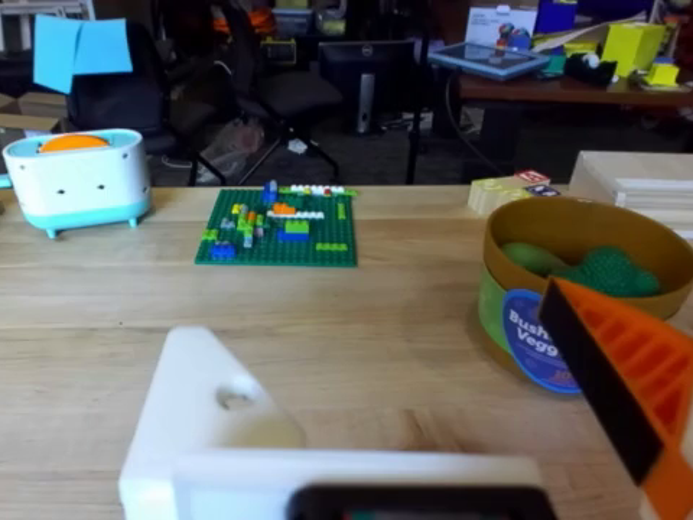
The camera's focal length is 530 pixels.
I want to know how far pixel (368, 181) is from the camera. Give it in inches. 104.2 in
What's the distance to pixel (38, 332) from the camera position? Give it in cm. 41.5 cm
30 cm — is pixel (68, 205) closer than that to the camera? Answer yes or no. no
